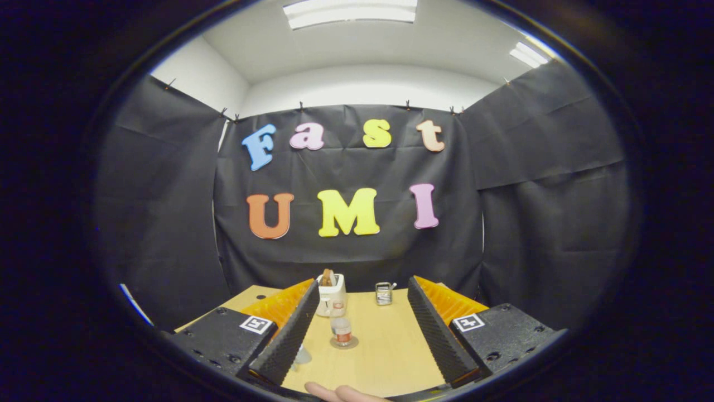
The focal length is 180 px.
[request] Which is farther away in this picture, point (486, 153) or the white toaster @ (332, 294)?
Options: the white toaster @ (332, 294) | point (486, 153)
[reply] point (486, 153)
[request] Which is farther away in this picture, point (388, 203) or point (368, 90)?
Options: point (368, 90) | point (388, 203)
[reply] point (368, 90)
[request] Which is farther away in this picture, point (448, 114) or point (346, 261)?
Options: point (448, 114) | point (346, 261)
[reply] point (448, 114)
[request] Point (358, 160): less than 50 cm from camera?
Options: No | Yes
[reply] No
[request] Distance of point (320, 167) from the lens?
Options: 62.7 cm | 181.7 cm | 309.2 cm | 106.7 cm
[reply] 106.7 cm
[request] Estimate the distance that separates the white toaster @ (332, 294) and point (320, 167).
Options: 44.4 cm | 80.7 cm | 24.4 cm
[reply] 80.7 cm
